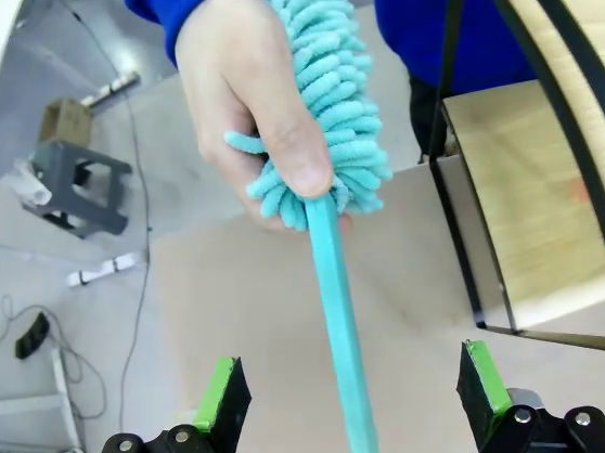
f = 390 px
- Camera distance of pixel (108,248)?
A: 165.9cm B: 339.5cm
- A
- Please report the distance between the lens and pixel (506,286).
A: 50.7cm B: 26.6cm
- B
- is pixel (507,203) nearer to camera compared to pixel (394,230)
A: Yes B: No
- A
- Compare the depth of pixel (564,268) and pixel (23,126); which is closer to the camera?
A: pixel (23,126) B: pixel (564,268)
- B
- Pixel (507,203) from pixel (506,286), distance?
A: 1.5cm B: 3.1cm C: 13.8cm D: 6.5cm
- D
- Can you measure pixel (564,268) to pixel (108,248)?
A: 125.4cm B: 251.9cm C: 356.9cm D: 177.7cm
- D
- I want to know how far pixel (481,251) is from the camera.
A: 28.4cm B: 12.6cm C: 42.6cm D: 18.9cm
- C
